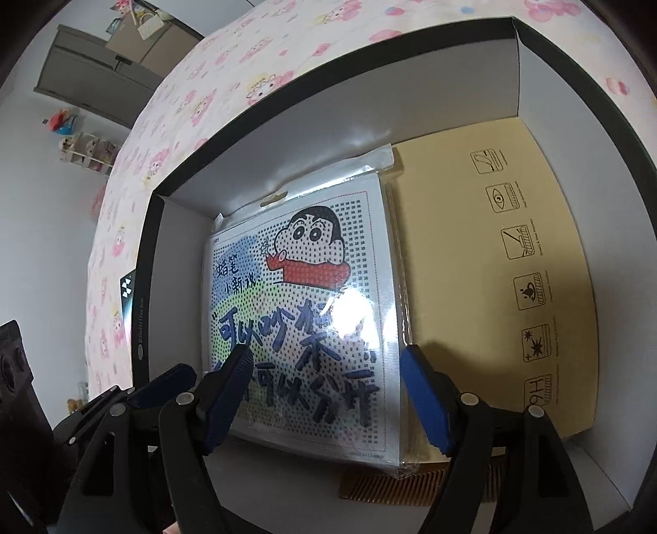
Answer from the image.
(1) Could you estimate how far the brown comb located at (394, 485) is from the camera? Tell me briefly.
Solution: In this image, the depth of the brown comb located at (394, 485) is roughly 11.4 cm.
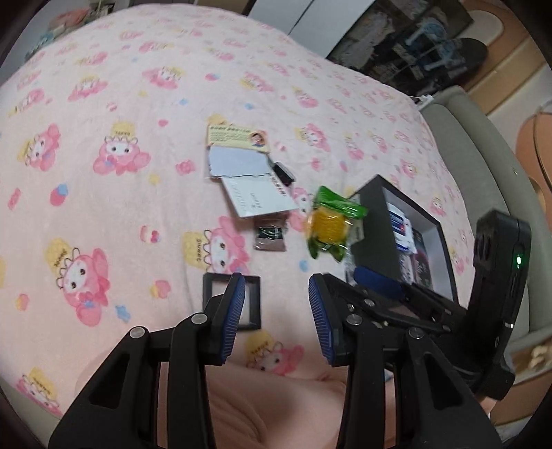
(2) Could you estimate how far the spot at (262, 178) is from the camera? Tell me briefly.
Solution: In this image, the depth of the spot at (262, 178) is roughly 30.7 cm.
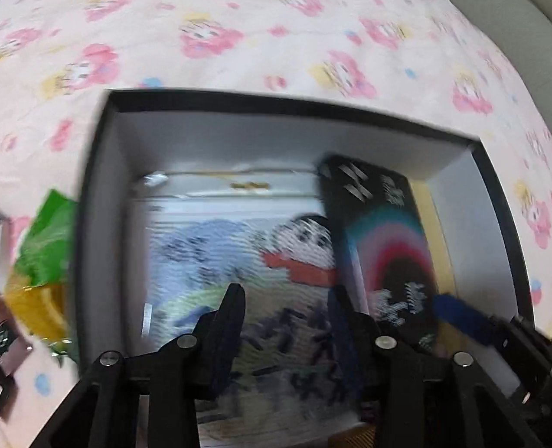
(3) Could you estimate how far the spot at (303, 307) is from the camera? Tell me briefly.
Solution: In this image, the depth of the spot at (303, 307) is roughly 15.9 cm.
